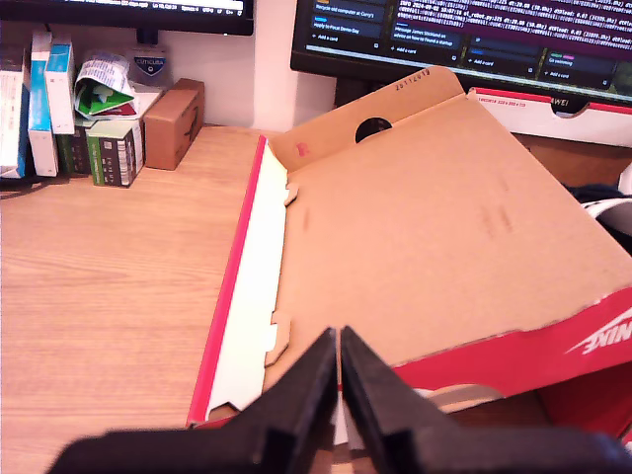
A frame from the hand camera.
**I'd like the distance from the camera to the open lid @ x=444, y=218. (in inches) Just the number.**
11.8

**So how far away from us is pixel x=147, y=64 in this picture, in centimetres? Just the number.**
52.3

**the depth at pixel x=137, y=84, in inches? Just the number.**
20.2

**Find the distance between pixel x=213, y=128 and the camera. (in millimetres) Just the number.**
585

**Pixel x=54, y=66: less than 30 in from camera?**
Yep

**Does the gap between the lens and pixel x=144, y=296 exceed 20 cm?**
Yep

